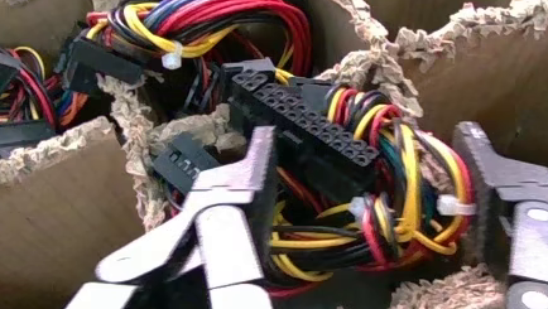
Give the pixel coordinates of a black connector. Answer "None" if you can't see it.
Answer: x=306, y=130
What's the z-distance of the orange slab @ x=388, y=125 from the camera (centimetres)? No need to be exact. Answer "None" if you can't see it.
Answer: None
